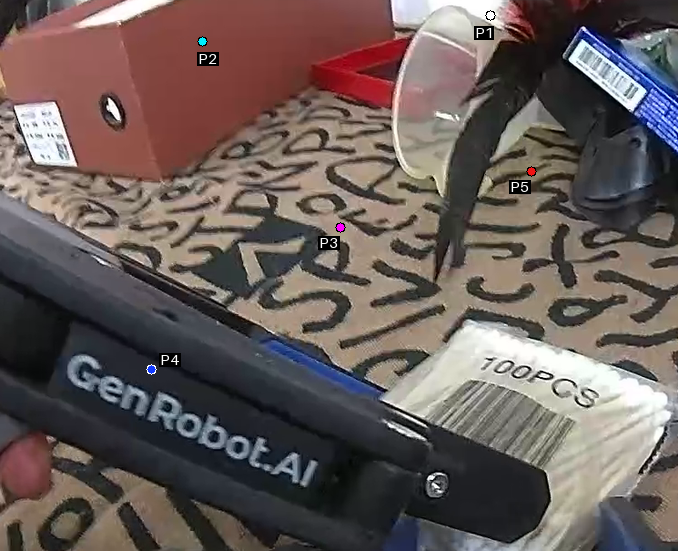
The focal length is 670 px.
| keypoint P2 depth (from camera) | 417 mm. |
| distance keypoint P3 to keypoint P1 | 130 mm. |
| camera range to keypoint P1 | 321 mm. |
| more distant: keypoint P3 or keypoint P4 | Keypoint P3. |
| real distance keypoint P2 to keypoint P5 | 228 mm. |
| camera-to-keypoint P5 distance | 331 mm. |
